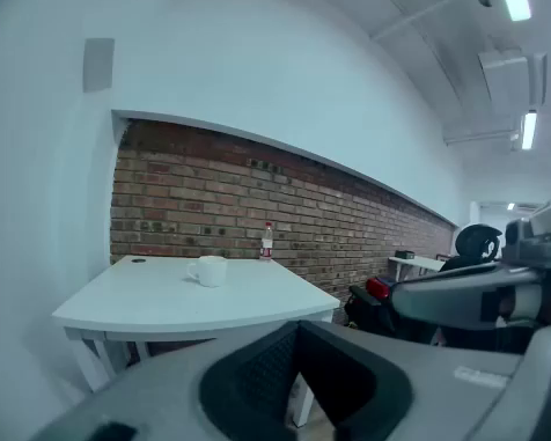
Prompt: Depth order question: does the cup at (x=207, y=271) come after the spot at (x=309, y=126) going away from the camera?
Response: no

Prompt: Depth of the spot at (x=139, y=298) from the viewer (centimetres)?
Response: That's 39.5 centimetres.

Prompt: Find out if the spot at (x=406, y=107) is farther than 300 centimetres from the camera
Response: no

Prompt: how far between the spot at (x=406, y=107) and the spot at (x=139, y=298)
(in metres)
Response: Straight line: 2.571 metres.

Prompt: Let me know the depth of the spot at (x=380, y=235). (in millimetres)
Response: Close to 1472 millimetres.

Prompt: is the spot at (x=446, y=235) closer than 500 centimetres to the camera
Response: yes

